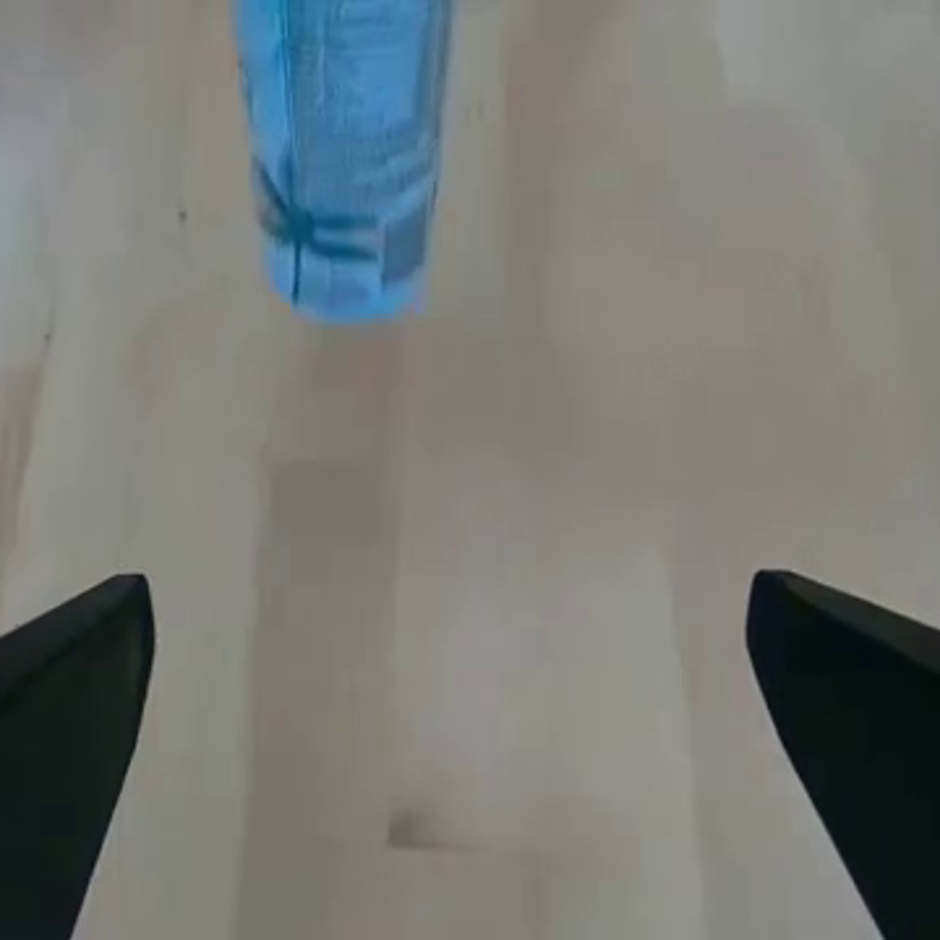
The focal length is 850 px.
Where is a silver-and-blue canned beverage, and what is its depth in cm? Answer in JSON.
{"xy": [340, 56], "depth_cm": 21.1}
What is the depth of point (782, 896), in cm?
24.8
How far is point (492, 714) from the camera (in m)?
0.27
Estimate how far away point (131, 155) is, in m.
0.38
